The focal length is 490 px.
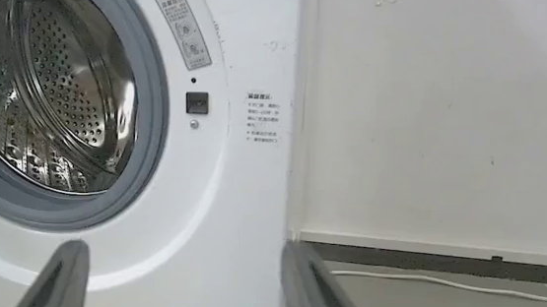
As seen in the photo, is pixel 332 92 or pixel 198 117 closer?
pixel 198 117

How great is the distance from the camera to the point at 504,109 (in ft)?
3.242

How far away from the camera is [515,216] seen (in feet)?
3.450

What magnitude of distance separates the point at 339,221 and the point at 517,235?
343 mm

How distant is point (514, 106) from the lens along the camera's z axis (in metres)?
0.985

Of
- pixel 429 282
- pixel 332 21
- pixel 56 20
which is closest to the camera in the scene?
pixel 56 20

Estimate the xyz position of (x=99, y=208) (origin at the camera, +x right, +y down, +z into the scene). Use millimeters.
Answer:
(-206, 62, 551)

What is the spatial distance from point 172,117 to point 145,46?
74mm

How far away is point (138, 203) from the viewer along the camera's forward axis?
1.771 feet

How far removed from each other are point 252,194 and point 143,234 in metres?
0.150

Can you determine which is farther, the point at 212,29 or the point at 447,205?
the point at 447,205

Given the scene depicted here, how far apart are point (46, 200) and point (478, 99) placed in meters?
0.781

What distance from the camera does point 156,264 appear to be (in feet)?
1.780

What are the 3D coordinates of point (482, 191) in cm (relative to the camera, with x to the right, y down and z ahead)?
(40.1, 7.9, 104.1)

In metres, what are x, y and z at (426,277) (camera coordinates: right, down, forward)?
(0.319, 0.265, 1.078)

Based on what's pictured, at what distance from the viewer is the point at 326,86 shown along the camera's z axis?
1008 mm

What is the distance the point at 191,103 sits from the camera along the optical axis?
494 millimetres

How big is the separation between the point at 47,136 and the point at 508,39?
2.670ft

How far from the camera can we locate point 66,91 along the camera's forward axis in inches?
33.20

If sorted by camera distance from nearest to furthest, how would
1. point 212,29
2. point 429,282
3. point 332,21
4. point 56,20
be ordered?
point 212,29, point 56,20, point 332,21, point 429,282

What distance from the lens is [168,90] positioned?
1.621 feet

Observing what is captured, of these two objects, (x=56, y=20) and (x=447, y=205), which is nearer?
(x=56, y=20)

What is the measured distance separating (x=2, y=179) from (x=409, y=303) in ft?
2.615
